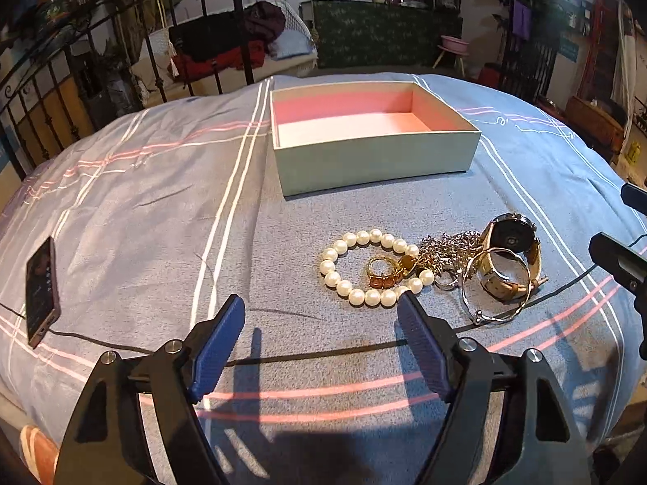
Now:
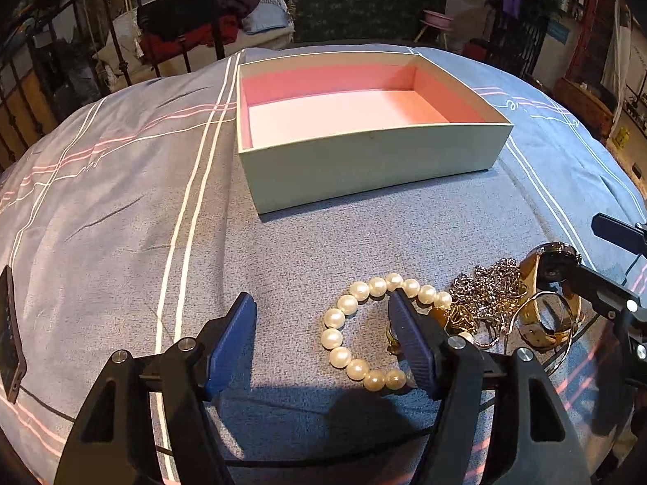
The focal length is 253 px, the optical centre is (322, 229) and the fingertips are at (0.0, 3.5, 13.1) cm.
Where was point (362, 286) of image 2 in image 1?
[351, 235]
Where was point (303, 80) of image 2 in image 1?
[321, 105]
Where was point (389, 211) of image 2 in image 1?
[377, 195]
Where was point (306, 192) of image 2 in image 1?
[319, 181]
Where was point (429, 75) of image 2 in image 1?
[422, 99]
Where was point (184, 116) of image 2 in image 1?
[224, 129]
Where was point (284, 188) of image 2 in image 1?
[303, 177]
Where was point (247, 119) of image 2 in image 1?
[277, 133]
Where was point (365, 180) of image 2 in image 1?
[364, 174]
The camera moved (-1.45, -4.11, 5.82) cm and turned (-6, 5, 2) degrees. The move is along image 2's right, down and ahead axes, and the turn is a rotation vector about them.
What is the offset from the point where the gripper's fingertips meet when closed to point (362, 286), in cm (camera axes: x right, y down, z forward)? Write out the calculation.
In image 1: (351, 235)
Lens distortion: small
With the camera's turn undone = (351, 235) rotated by (6, -5, -2) degrees = (329, 208)
Shift in y = 208 - 286 = -78 px
Pixels from centre = 208 - 229 = -21 px
Depth = (focal length · move down - pixels from centre · move ahead) / shift = (253 · (-4.11) - (-21) · 5.82) / (-78) = (-1039.83 - (-122.22)) / (-78) = -917.61 / (-78) = 11.8 cm
Right of the camera = (x - centre x) · depth / focal length = (362 - 322) · 11.8 / 253 = 1.9 cm
Down from the camera = (y - centre y) · depth / focal length = (286 - 229) · 11.8 / 253 = 2.7 cm
From the fingertips = (right, down, depth) - fingertips = (1.9, 2.7, 11.8) - (0.0, 3.5, 13.1) = (1.9, -0.8, -1.3) cm
Between the fingers? maybe
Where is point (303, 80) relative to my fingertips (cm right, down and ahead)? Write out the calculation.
In image 1: (321, 105)
Lens distortion: too large to triangulate
Depth ≈ 22.5 cm
Right of the camera ≈ -2.0 cm
Down from the camera ≈ -15.1 cm
From the fingertips = (right, down, depth) - fingertips = (-2.0, -15.1, 22.5) - (0.0, 3.5, 13.1) = (-2.0, -18.6, 9.4) cm
Between the fingers? no
